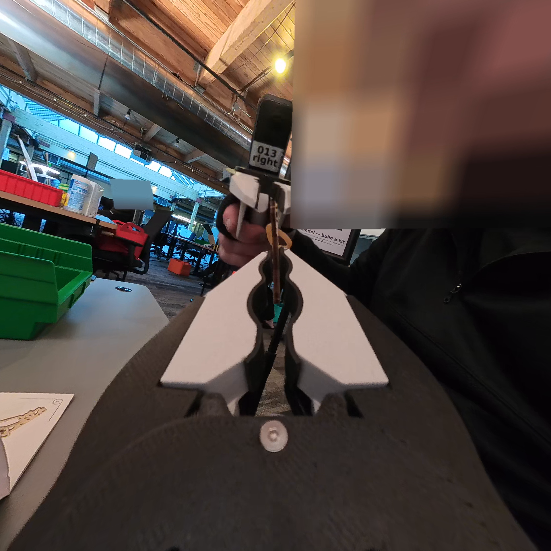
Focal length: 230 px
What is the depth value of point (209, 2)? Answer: 2613 mm
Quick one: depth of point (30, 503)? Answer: 135 mm
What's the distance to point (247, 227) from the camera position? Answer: 262 mm
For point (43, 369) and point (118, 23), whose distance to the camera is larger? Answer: Point (118, 23)
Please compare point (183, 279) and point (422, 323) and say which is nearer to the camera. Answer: Point (422, 323)
